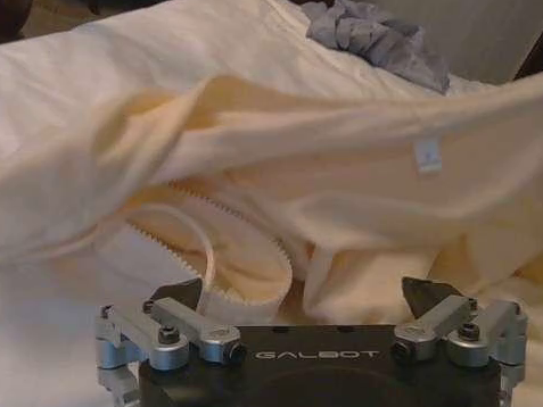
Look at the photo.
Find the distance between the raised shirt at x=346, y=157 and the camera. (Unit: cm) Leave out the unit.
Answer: 25.6
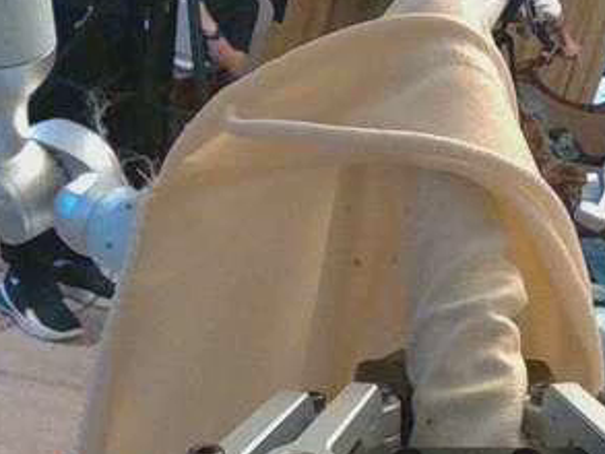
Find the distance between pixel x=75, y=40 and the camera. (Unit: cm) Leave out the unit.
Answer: 187.9
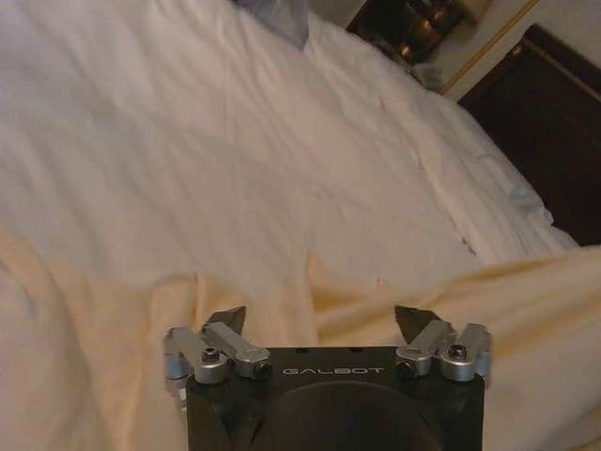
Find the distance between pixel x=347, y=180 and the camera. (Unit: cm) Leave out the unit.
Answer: 66.7
